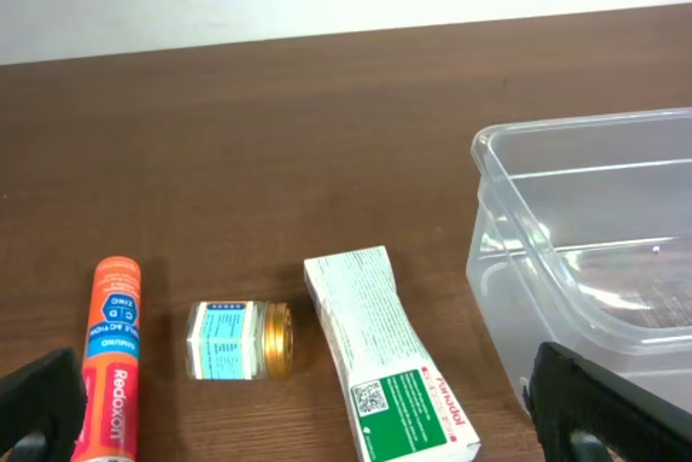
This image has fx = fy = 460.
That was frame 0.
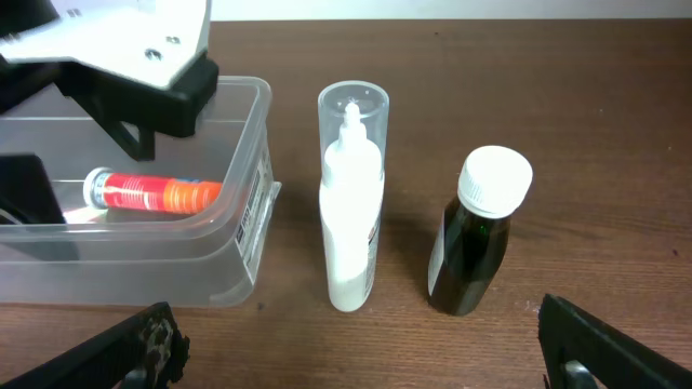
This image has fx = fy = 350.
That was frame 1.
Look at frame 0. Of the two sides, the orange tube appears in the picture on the left.
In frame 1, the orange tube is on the left.
